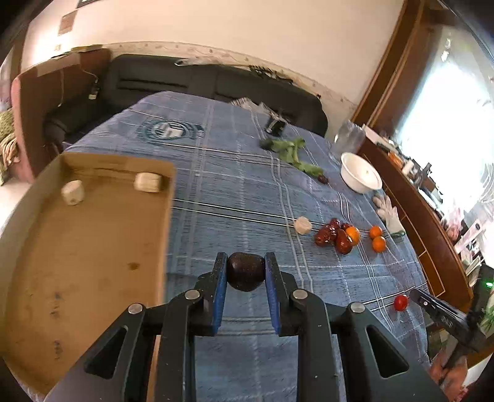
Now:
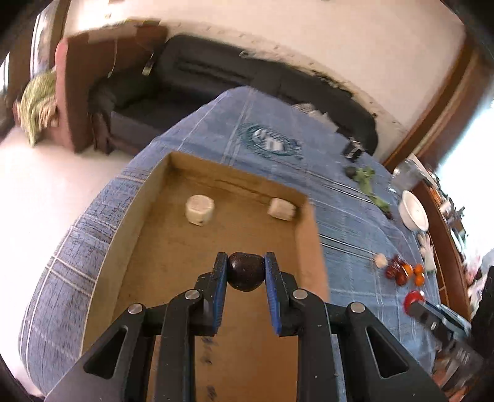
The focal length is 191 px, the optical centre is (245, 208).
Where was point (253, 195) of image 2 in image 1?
[129, 176]
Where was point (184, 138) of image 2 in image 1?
[86, 144]
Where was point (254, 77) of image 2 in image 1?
[190, 84]
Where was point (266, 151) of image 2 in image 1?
[159, 139]
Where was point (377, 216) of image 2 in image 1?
[302, 181]
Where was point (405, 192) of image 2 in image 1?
[344, 154]
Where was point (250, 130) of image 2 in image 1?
[151, 126]
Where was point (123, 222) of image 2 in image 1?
[21, 205]
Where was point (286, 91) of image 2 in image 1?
[222, 90]
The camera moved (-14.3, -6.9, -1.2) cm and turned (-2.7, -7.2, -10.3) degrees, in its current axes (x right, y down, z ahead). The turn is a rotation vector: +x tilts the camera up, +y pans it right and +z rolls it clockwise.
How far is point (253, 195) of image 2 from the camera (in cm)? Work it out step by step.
Match in image 1: (129, 176)
Lens distortion: too large to triangulate
Depth by eye ≈ 26.3 cm
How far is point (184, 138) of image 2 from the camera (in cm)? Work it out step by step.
Match in image 1: (86, 144)
Lens distortion: too large to triangulate
Depth by eye ≈ 29.3 cm
